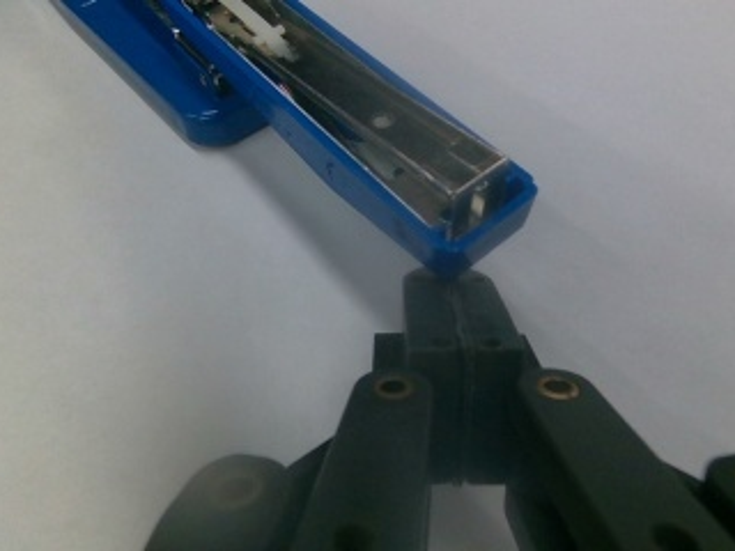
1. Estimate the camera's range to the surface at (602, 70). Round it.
Approximately 16 cm.
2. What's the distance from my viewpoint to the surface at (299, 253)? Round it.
13 cm or so.
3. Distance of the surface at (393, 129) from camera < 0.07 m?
no
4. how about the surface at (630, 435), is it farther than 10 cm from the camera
no
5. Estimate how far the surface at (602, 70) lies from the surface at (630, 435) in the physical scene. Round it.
Close to 14 cm.
